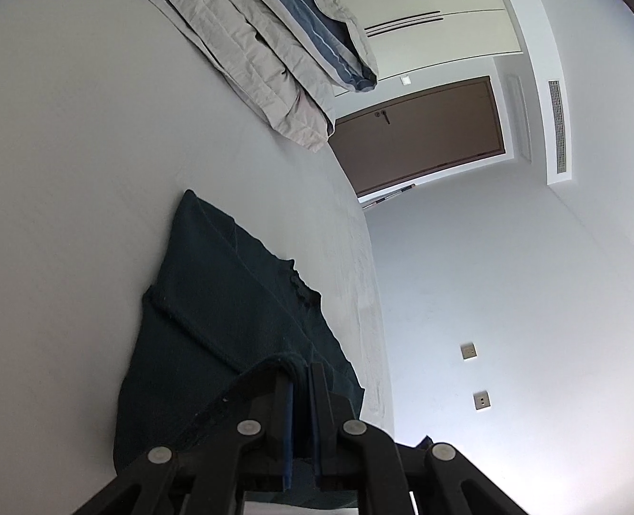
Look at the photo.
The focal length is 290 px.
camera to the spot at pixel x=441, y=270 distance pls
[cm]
Approximately 217.9 centimetres.
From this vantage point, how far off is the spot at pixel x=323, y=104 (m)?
I'd estimate 0.672 metres.
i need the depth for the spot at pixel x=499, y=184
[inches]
Close to 99.3 inches.
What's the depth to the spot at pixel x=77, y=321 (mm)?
The camera is 152 millimetres from the spot at pixel x=77, y=321.
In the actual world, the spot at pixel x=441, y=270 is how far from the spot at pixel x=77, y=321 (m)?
2.333 metres or so.
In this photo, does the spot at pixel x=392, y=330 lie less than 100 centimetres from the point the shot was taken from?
No.
